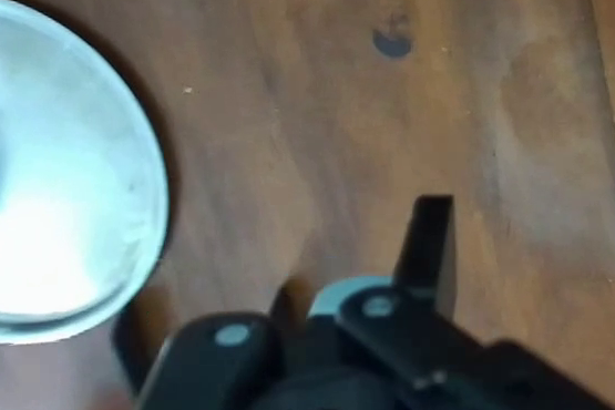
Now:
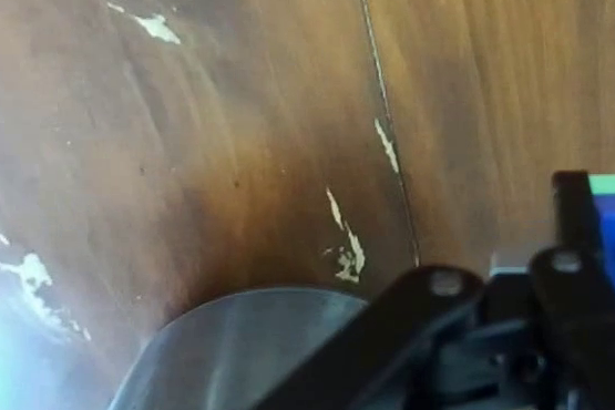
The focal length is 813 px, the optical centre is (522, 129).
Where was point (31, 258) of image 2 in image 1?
out of view
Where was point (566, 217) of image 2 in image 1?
on the gripper
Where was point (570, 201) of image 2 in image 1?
on the gripper
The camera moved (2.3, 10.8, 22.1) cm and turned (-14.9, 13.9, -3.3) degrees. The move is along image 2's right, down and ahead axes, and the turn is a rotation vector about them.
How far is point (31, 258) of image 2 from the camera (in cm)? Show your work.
Same point in image 1: out of view, so can't triangulate
Depth by eye: about 31.4 cm
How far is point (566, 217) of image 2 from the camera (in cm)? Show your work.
Same point in image 1: it moves with the camera, so can't triangulate
Depth by eye: about 14.5 cm
